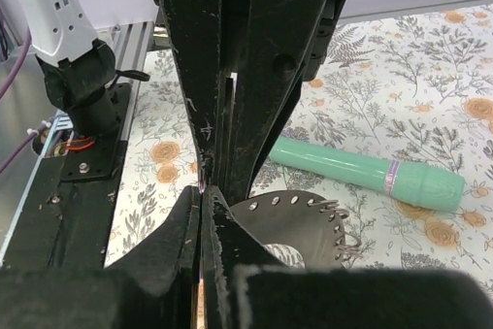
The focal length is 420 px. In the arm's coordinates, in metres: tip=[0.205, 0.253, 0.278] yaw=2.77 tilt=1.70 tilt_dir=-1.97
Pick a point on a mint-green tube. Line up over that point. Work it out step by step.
Mint-green tube: pixel (421, 184)
Where the gripper would land: below the image
Offset right in the image ≈ 0.180 m
Offset up in the image ≈ 0.176 m
Image right, in the arm's axes = (cos(yaw), sin(yaw)) = (cos(2.77), sin(2.77)) = (-0.932, 0.363)
Image up, in the arm's axes = (-sin(yaw), cos(yaw)) = (-0.363, -0.932)
Move = offset right * image right + offset up * image up = 0.180 * (-0.932, 0.363) + 0.176 * (-0.363, -0.932) = (-0.232, -0.099) m
Goal = tip + move = (0.205, 0.253) + (-0.232, -0.099) = (-0.027, 0.154) m
Distance to move = sqrt((-0.232)^2 + (-0.099)^2) = 0.252 m
Already lined up (within 0.02 m)? 0.252 >= 0.02, so no
